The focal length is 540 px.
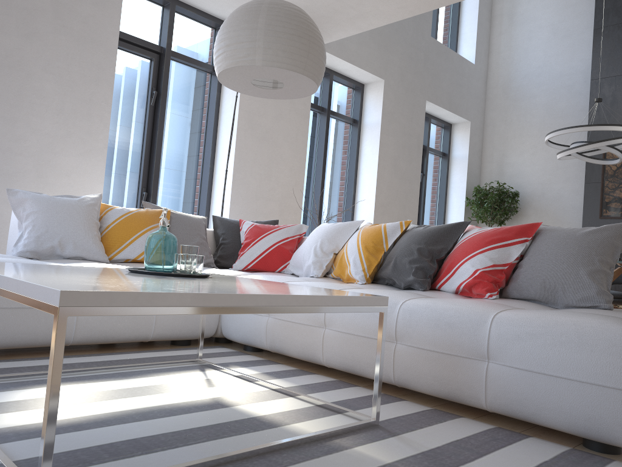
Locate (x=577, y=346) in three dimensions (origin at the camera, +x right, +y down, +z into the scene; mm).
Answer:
(865, 366, 1750)

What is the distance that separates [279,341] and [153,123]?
10.9 ft

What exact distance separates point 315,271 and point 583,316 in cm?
178

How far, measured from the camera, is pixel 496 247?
2690mm

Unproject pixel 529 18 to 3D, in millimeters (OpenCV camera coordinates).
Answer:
(3525, -3456, 8670)

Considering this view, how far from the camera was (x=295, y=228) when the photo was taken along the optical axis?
13.3 ft

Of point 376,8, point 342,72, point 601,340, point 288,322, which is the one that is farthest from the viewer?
point 342,72

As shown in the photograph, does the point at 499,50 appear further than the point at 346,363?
Yes

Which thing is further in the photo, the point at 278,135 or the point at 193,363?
the point at 278,135

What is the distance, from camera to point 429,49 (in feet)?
25.8

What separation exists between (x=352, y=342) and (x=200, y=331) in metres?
0.73

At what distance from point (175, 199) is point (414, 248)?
3217mm

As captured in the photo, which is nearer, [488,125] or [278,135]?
[278,135]

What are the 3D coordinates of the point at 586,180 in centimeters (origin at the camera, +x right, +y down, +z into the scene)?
(385, -74, 752)

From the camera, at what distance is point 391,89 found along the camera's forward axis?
7.24 meters

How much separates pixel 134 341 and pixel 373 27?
13.7 feet

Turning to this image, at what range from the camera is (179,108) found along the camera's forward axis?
217 inches

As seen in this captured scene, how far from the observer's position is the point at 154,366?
241cm

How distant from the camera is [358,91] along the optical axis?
7358 mm

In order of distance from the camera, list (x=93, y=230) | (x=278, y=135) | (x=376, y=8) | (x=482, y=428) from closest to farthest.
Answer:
(x=482, y=428), (x=93, y=230), (x=376, y=8), (x=278, y=135)

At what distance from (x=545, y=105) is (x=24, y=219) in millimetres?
7687

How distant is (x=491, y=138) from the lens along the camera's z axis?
894cm

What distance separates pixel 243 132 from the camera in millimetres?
5506
